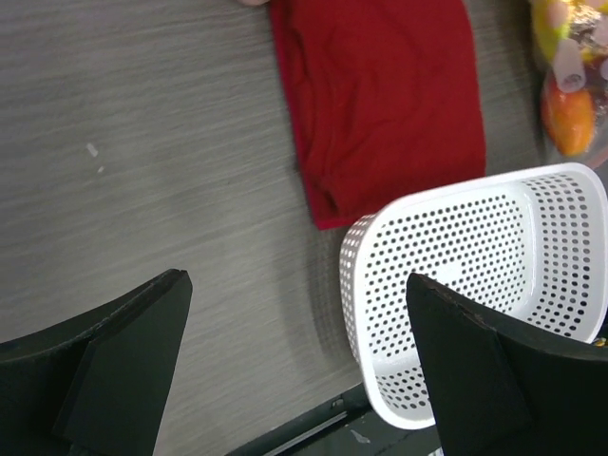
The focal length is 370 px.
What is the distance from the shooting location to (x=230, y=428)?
15.53 inches

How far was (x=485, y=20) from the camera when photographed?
45.6cm

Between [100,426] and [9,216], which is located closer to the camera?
[100,426]

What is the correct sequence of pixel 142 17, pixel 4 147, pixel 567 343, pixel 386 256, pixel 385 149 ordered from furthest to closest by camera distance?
pixel 386 256 > pixel 385 149 > pixel 142 17 > pixel 4 147 > pixel 567 343

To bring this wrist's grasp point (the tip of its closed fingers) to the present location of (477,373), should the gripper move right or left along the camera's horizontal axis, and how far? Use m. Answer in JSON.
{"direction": "right", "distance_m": 0.045}

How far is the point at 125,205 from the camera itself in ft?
1.095

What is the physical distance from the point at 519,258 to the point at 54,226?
0.550 meters

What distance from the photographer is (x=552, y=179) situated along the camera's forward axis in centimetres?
45.4

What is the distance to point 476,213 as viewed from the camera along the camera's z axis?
0.477 m

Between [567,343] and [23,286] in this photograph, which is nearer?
[567,343]

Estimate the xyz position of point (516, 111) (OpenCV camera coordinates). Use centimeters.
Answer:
(28.1, -15.7, 49.1)

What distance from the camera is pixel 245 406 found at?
0.398 m

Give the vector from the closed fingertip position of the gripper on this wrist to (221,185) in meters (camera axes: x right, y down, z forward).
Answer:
(-0.077, -0.061, 0.213)

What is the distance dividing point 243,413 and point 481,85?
48.0 cm

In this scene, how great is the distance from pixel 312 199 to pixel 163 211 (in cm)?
14.5

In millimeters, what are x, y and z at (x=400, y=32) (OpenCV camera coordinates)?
(98, -202, 378)

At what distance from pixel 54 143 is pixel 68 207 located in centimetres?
5.4

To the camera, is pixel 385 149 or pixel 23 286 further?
pixel 385 149

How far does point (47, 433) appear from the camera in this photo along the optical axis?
68 mm

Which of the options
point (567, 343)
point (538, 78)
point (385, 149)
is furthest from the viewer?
point (538, 78)

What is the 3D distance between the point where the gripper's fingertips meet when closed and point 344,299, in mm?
263

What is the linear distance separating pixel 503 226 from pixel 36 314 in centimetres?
53.6

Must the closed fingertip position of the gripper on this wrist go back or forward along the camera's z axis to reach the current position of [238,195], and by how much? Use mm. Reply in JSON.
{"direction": "forward", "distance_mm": 220}

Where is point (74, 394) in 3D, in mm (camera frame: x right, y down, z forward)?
(-46, 33, 73)

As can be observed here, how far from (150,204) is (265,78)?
0.165 metres

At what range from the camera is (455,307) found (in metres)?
0.102

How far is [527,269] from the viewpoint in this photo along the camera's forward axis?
0.521 m
